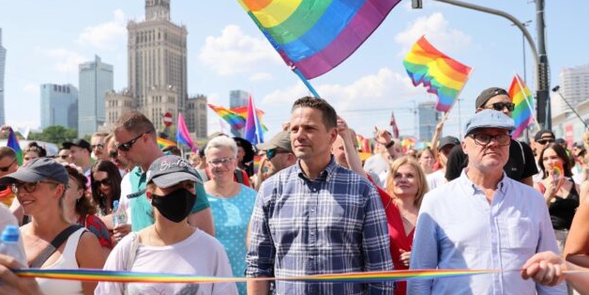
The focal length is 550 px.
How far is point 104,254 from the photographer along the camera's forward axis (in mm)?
3493

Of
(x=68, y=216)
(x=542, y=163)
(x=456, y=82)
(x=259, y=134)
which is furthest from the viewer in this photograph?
(x=259, y=134)

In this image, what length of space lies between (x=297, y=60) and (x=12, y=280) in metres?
2.69

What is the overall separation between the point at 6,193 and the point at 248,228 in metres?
3.35

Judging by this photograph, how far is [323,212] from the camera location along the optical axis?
302cm

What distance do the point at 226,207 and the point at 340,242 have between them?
5.66 ft

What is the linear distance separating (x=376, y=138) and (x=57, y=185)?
4762 millimetres

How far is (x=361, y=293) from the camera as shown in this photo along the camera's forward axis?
3068mm

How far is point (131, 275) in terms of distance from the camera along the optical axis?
2.37 meters

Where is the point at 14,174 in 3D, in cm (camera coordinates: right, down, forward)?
(-163, 16, 322)

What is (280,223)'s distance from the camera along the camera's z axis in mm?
3093

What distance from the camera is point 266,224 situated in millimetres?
3214

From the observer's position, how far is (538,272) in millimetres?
2114

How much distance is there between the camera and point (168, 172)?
3037 mm

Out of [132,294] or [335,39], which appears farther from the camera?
[335,39]

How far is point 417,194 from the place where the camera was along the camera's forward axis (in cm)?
460

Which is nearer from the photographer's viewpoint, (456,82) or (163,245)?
(163,245)

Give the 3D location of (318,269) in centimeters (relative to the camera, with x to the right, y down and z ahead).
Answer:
(13, 66, 296)

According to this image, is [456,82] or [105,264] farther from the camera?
[456,82]

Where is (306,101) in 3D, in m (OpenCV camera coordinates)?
(0.07, -0.27, 3.21)

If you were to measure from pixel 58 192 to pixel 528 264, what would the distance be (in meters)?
2.64

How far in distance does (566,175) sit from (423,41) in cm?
639

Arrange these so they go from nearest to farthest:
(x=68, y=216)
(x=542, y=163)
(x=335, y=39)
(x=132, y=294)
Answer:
(x=132, y=294)
(x=68, y=216)
(x=335, y=39)
(x=542, y=163)
